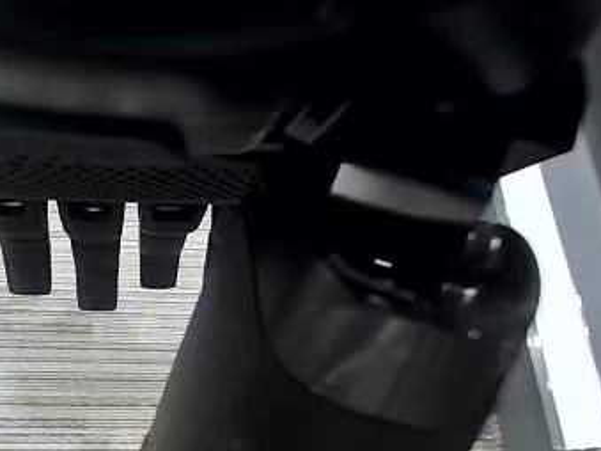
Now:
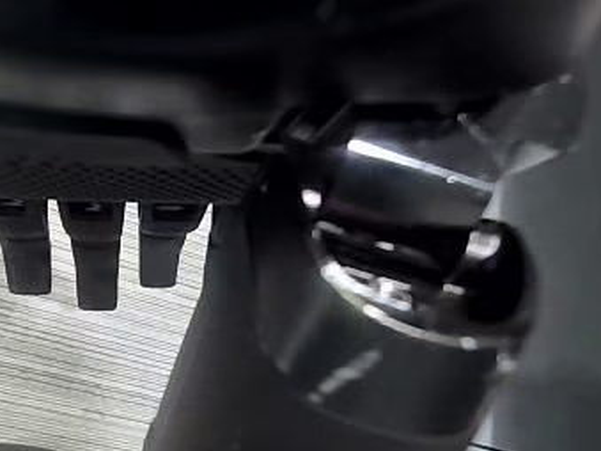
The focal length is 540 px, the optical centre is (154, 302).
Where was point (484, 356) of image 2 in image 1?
on the gripper
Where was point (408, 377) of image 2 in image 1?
on the gripper
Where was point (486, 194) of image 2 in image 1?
on the gripper
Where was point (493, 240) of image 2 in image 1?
on the gripper
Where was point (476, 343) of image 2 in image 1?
on the gripper
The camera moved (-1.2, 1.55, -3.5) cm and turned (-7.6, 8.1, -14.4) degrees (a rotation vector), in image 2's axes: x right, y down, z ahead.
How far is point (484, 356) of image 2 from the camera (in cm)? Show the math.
In image 1: it moves with the camera, so can't triangulate
Depth by eye ≈ 6.9 cm
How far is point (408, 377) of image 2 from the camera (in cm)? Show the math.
In image 1: it moves with the camera, so can't triangulate
Depth by eye ≈ 7.0 cm
